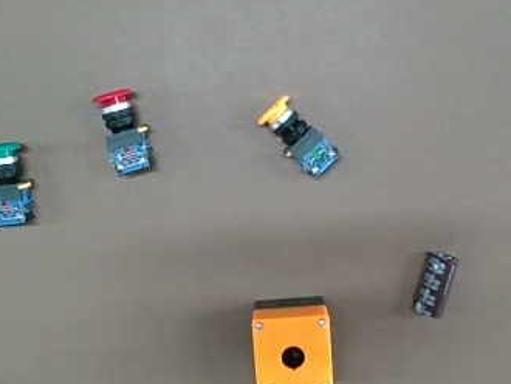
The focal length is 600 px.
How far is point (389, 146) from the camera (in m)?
0.596
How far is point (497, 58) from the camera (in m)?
0.587
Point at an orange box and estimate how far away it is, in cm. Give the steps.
Pixel: (293, 330)
Opposite edges: (255, 350), (330, 345)
Apparent span = sqrt((330 - 255)^2 + (350 - 345)^2) = 75 px
Physical span ≈ 7.1 cm
Depth = focal length * physical span / apparent span = 600 * 7.1 / 75 = 56.8 cm
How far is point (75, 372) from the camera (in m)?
0.619
